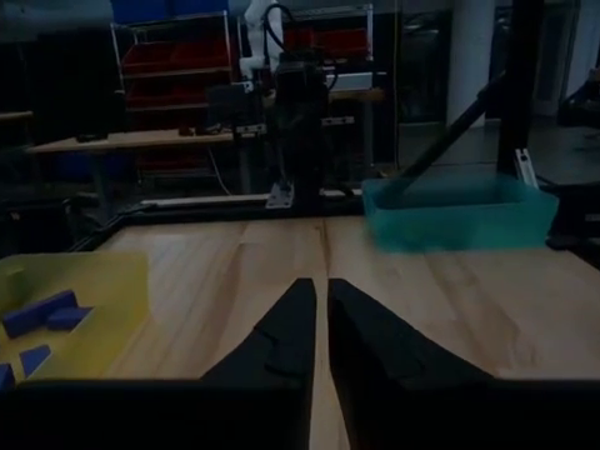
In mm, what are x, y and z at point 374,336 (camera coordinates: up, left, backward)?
(-20, -13, -72)

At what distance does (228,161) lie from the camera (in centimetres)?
316.0

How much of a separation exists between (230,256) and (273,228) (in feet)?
0.44

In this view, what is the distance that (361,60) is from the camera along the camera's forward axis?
362.6 centimetres

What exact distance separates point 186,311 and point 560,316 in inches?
16.07

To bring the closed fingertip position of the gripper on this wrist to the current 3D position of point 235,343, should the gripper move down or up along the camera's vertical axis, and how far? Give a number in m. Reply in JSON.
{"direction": "down", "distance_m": 0.102}

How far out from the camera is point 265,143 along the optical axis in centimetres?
62.3

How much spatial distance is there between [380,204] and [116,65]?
3.61 m

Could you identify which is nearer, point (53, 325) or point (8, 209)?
point (53, 325)

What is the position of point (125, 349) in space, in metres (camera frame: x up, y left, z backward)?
(-0.130, 0.182, -0.413)

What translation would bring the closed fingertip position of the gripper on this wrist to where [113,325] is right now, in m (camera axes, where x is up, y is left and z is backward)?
(-0.081, 0.194, -0.286)

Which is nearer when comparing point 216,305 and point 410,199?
point 216,305

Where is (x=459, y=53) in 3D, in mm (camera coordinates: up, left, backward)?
(1909, -1765, -4545)

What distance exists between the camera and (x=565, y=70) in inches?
183.54

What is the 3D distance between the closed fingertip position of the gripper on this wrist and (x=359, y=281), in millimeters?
423

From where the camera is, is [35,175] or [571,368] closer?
[571,368]

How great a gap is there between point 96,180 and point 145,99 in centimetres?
88.0

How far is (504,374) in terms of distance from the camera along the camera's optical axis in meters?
0.35

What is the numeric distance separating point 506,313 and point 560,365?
0.09 metres

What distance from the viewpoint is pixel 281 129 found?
0.57m

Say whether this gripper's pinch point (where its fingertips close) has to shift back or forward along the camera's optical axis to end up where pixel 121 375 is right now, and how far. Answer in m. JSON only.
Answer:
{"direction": "forward", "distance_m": 0.264}

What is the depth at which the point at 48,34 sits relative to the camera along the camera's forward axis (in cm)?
372.1

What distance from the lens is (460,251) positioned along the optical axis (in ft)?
1.95

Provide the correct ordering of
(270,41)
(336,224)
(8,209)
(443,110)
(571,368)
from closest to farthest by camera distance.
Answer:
(571,368) < (336,224) < (8,209) < (270,41) < (443,110)

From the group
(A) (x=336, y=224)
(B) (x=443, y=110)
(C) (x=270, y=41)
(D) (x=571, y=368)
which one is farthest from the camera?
(B) (x=443, y=110)

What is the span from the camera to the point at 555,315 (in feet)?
1.41

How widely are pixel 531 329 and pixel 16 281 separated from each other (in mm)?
587
